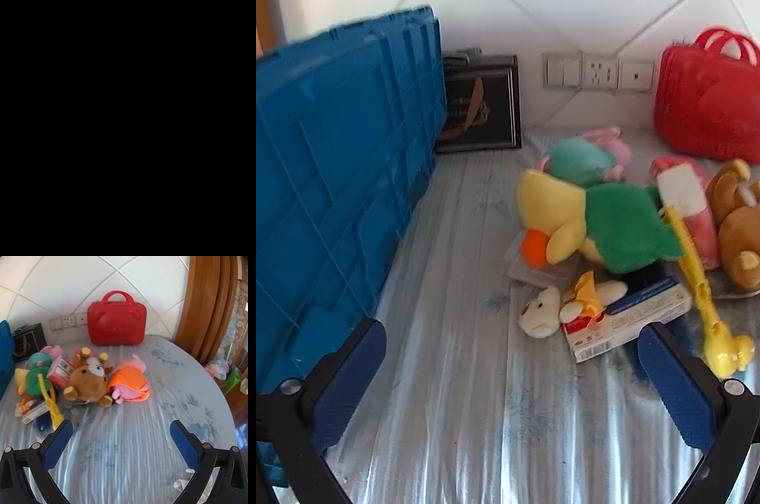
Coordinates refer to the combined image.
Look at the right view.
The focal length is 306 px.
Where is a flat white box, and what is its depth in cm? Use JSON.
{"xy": [629, 321], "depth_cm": 27.8}
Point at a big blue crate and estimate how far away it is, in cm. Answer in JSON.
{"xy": [262, 221], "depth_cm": 14.2}
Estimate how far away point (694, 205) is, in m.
0.30
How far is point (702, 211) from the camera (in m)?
0.29
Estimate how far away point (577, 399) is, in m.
0.26
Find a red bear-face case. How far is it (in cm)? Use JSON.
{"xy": [718, 107], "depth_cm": 46.1}
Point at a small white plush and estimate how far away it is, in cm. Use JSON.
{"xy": [542, 318], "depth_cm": 29.6}
